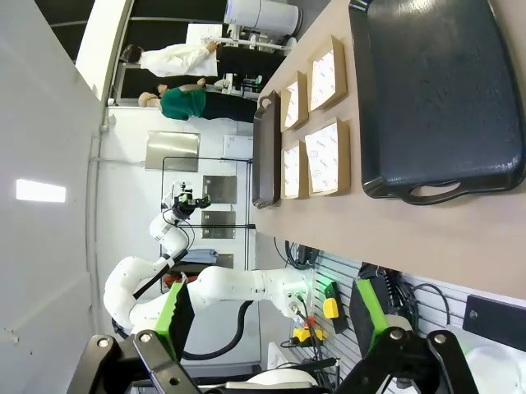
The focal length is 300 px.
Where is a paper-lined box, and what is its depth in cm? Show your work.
Pixel: (327, 145)
Edges: (326, 125), (331, 193)
Apparent span = √((331 − 326)² + (193 − 125)²) = 68 px
Physical span ≈ 14.2 cm
Distance = focal length × physical span ÷ apparent span = 300 × 14.2 ÷ 68 = 62.6 cm
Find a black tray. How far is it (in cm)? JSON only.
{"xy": [271, 111], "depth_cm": 102.8}
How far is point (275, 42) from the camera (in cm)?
324.5
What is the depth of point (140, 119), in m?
4.09
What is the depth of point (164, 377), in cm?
7.9
